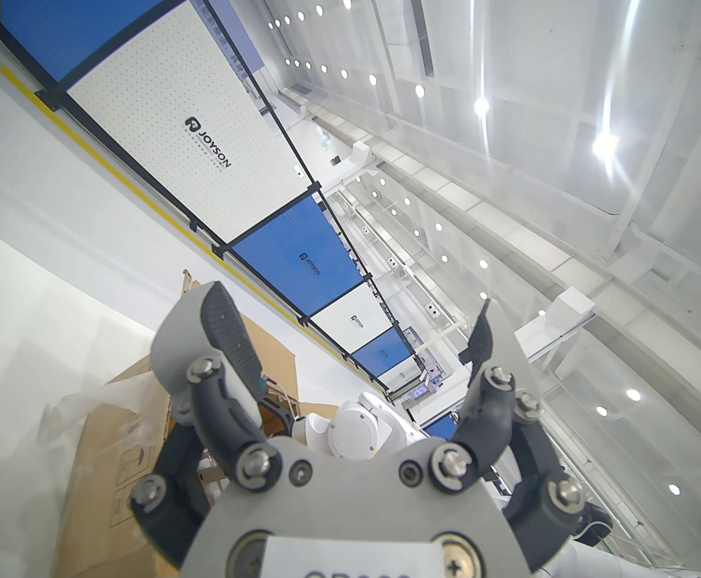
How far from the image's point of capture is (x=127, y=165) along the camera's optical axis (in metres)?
1.85

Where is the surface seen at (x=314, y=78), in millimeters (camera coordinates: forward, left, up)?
(8783, 1513, 7304)

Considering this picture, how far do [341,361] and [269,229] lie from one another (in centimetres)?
259.6

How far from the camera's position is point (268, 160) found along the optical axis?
2189 mm

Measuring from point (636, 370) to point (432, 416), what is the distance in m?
4.32

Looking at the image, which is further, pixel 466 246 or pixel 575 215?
pixel 466 246

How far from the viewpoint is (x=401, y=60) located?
20.590ft

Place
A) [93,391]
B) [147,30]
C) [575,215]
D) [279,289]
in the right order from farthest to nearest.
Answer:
[575,215] > [279,289] > [147,30] > [93,391]

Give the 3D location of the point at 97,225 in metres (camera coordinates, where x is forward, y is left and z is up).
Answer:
(1.333, 1.406, 0.344)

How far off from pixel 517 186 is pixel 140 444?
24.854ft

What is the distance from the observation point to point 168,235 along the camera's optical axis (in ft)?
6.23

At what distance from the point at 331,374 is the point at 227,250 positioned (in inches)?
80.34

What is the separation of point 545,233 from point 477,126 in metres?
3.03

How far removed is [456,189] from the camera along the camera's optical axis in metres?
7.60

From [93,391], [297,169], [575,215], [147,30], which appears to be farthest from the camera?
[575,215]

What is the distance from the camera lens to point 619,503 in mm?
5347

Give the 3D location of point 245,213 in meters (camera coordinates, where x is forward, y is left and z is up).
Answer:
(2.391, 1.036, 0.696)

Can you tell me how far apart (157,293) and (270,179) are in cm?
135.3

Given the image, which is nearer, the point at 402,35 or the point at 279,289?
the point at 279,289

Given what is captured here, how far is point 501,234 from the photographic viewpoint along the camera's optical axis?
6.52m

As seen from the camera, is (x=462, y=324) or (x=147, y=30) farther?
(x=462, y=324)

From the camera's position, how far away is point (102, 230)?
1.34 meters

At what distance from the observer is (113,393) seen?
0.33m
